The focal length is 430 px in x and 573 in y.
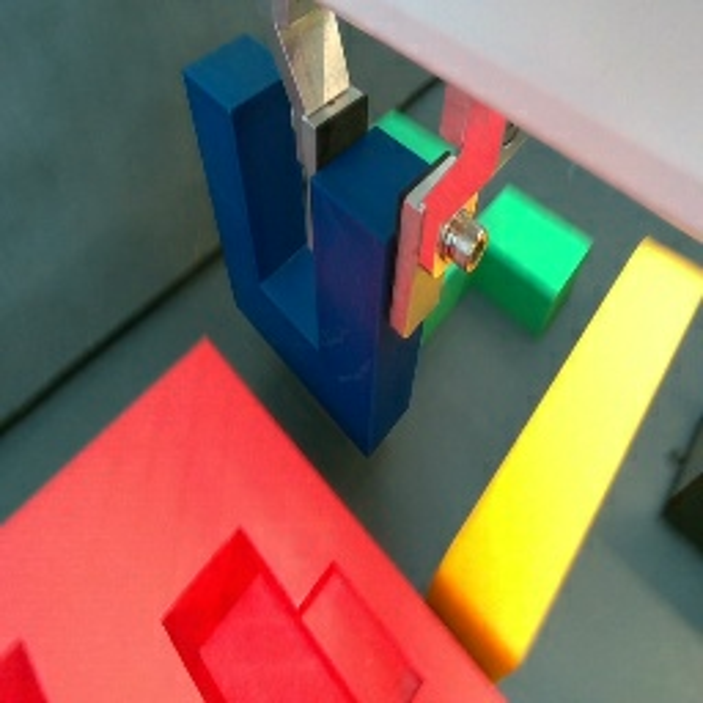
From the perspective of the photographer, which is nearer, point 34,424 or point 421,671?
point 421,671

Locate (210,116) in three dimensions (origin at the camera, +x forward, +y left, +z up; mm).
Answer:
(166, 52, 69)

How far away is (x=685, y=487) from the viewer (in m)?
0.196

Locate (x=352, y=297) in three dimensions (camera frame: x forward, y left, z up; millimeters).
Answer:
(146, -3, 14)

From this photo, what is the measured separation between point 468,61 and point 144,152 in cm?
25.0

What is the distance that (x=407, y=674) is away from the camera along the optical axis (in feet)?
0.464

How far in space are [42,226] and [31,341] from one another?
1.92 inches

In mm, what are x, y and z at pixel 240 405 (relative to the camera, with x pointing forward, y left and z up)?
(179, 43, -16)

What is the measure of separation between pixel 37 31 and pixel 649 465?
37.4cm

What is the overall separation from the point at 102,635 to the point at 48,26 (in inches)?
9.59

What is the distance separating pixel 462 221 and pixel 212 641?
0.160 m

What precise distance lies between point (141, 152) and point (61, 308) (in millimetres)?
85

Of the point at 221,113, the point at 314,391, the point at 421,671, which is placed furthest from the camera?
the point at 314,391

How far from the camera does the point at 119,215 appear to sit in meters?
0.258

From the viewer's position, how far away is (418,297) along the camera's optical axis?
5.37 inches

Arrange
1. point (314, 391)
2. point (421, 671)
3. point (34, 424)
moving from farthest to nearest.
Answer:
point (34, 424), point (314, 391), point (421, 671)

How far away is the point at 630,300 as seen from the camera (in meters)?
0.226

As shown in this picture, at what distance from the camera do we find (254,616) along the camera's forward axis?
185 mm

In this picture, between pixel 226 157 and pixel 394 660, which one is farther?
pixel 226 157

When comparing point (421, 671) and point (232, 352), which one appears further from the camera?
point (232, 352)

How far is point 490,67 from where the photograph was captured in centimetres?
6.6

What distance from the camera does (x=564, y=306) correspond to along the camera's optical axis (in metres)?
0.275

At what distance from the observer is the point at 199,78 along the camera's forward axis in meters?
0.162
